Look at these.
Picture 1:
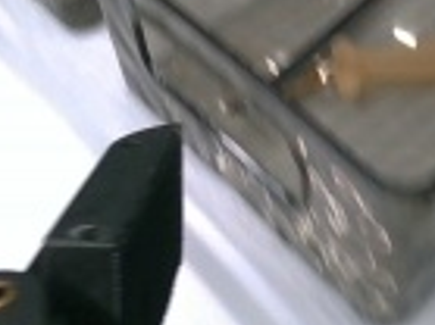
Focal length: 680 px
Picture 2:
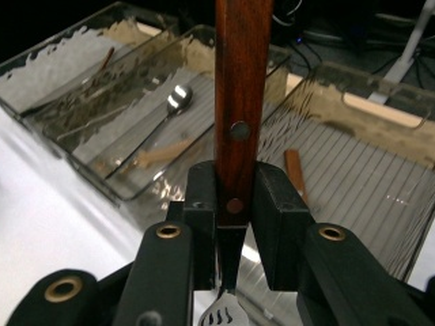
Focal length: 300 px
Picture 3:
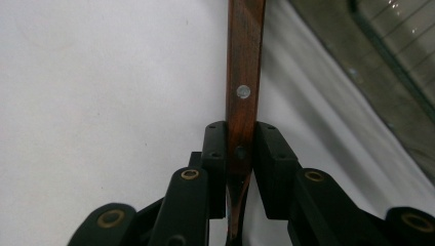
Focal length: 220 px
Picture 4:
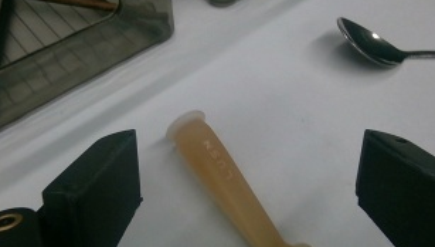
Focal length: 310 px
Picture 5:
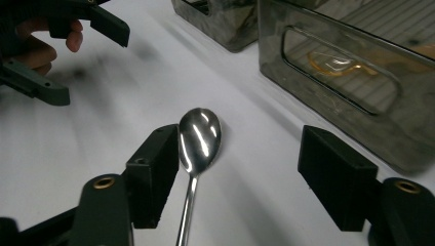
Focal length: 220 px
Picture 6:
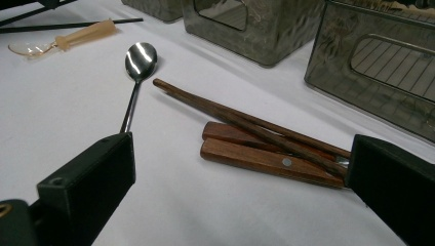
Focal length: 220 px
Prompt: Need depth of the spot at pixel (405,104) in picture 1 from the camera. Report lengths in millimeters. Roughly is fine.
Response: 256 mm or so.

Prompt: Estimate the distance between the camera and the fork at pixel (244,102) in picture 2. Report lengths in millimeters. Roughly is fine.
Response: 79 mm or so.

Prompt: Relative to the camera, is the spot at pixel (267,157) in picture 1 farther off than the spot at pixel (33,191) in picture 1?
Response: no

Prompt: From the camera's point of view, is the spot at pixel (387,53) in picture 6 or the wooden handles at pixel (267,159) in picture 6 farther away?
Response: The spot at pixel (387,53) in picture 6 lies farther out.

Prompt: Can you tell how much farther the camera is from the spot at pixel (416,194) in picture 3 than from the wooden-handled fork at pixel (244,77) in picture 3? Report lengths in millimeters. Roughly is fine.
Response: It's 31 mm farther away.

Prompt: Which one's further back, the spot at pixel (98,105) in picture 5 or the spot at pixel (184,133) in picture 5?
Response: the spot at pixel (98,105) in picture 5

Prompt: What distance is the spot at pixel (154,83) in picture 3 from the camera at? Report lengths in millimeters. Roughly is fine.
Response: Depth: 112 mm.

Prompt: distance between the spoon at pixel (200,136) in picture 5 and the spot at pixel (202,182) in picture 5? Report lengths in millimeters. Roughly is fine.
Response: roughly 35 mm

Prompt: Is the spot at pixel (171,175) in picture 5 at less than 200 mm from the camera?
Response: yes

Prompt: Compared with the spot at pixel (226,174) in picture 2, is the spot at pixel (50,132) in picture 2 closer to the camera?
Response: no

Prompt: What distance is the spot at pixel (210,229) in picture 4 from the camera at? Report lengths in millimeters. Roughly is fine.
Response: Roughly 132 mm from the viewpoint.

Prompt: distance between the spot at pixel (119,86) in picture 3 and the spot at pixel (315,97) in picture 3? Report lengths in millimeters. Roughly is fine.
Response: I get 98 mm.

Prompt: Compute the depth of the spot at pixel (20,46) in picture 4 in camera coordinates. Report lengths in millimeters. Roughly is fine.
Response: The depth is 187 mm.

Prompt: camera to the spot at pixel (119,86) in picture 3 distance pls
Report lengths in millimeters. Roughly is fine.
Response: 113 mm or so.

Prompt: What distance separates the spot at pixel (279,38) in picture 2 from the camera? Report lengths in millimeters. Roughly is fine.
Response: Depth: 1596 mm.

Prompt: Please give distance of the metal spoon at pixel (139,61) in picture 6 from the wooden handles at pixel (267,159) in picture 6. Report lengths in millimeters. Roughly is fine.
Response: About 177 mm, straight-line.

